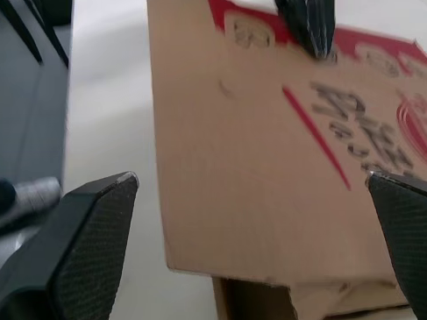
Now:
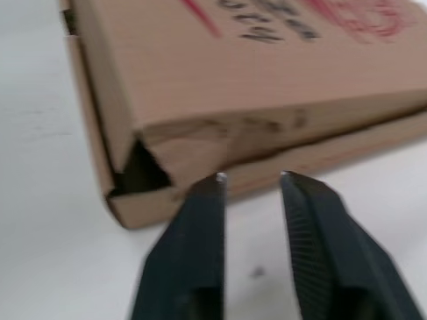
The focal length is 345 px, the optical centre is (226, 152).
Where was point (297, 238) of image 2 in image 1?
on the gripper
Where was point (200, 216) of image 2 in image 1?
on the gripper
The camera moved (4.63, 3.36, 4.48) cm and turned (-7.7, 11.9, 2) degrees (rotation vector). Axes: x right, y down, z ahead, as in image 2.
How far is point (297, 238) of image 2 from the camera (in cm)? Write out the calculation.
Match in image 1: it moves with the camera, so can't triangulate
Depth by eye ≈ 8.1 cm
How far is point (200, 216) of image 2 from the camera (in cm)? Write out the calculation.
Match in image 1: it moves with the camera, so can't triangulate
Depth by eye ≈ 7.3 cm
